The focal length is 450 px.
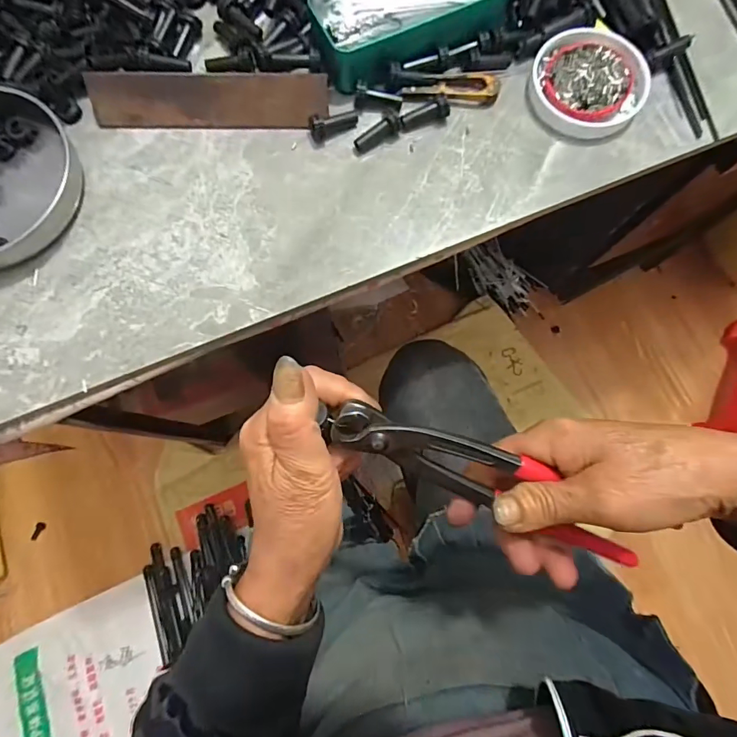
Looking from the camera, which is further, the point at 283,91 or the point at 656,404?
the point at 656,404

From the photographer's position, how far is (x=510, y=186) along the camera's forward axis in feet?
1.14

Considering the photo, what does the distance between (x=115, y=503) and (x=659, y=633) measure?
113.2 centimetres

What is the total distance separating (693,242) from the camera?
1.15 metres

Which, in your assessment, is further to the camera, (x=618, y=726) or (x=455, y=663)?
(x=455, y=663)

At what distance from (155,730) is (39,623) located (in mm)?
1101

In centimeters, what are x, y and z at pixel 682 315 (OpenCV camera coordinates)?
(85.0, -14.3, 120.5)

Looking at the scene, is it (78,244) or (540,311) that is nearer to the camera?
(78,244)

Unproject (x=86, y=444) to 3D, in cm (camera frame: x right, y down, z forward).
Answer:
(-69.3, 18.8, 109.5)

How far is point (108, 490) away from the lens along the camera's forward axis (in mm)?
1104

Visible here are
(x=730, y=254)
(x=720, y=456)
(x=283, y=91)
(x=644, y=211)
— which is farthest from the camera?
(x=730, y=254)

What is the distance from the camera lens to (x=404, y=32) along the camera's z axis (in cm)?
33.5

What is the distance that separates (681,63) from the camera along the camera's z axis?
370 mm

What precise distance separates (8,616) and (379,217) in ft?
4.30

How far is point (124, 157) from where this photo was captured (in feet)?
1.15

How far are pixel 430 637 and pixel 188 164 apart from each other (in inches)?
16.47

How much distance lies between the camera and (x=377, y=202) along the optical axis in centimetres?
34.3

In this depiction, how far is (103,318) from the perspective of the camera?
0.32m

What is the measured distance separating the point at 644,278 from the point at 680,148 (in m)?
0.96

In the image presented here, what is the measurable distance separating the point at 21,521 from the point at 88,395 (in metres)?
1.06

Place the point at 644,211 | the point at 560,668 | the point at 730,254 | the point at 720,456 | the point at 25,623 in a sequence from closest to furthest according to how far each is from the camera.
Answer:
the point at 720,456 → the point at 560,668 → the point at 644,211 → the point at 25,623 → the point at 730,254

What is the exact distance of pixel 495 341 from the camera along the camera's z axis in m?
1.16

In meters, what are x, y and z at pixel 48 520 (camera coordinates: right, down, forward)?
(-0.787, 0.374, 1.095)
